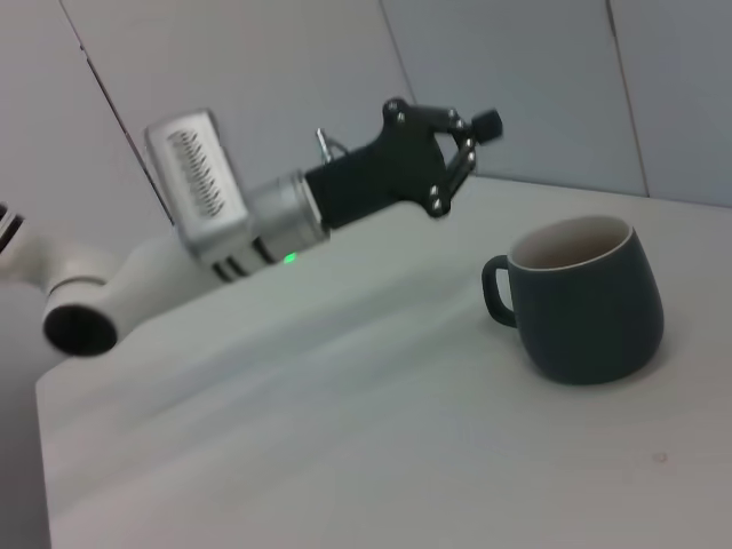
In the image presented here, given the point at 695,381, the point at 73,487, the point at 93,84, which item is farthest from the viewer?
the point at 93,84

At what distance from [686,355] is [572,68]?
331 millimetres

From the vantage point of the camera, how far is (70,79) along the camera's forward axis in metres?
0.800

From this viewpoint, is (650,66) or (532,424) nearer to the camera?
(532,424)

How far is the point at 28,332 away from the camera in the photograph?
83.0 cm

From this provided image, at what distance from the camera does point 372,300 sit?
2.250ft

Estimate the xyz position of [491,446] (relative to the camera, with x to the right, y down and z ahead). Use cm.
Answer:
(7.3, 10.6, 43.0)

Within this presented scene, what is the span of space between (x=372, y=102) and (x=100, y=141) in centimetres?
35.2

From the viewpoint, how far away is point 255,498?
0.466 meters

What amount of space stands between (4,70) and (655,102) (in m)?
0.679

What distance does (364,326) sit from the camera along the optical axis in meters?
0.639

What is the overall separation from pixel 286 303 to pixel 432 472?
366 mm

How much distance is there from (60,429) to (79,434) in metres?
0.036

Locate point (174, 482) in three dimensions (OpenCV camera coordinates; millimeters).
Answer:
(-147, 152, 516)

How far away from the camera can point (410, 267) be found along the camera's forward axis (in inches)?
28.63

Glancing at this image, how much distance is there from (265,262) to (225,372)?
19.5cm

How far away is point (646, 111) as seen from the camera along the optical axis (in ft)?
2.018

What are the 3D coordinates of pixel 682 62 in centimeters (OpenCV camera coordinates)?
(24.6, -17.0, 55.7)

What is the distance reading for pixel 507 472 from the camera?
1.328 ft

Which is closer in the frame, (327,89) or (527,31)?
(527,31)

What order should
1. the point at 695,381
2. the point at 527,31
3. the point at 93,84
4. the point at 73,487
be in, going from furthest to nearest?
the point at 93,84 → the point at 527,31 → the point at 73,487 → the point at 695,381

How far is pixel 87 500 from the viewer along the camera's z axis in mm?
536

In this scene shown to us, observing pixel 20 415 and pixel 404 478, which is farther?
pixel 20 415
